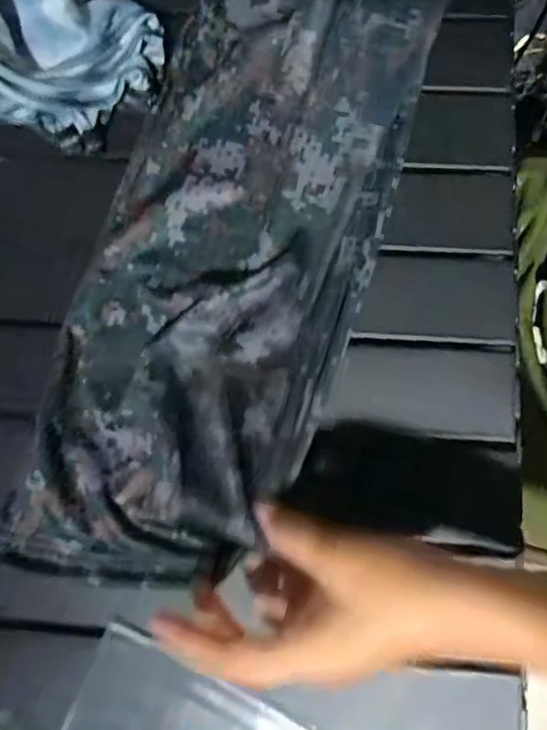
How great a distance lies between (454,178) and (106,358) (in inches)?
10.17

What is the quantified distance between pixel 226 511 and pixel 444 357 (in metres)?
0.15

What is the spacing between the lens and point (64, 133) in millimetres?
367

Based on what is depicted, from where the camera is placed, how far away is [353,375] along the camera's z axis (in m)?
0.36

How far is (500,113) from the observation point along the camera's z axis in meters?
0.33

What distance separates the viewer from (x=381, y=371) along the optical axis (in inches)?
13.97

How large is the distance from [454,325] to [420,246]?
0.06 meters

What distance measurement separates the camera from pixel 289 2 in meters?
0.34

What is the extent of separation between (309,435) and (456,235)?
0.16 metres

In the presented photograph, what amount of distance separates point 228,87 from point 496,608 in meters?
0.34

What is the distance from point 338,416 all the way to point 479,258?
13.6cm

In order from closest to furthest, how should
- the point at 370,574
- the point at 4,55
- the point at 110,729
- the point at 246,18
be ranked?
the point at 370,574 < the point at 4,55 < the point at 246,18 < the point at 110,729

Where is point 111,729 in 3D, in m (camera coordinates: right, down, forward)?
(-0.087, 0.198, 0.402)

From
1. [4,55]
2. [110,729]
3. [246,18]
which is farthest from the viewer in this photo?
[110,729]

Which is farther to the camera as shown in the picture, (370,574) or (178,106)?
(178,106)

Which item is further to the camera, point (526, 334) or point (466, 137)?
point (526, 334)

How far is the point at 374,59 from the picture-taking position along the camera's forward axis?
30.3 centimetres

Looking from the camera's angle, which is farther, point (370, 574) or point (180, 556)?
point (180, 556)

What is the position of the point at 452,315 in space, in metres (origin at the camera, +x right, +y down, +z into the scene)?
(0.117, -0.036, 0.347)

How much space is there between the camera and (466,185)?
341 mm

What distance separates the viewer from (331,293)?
13.56 inches

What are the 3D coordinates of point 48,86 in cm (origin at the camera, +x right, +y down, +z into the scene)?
(-14.1, -18.0, 33.7)

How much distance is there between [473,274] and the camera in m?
0.34
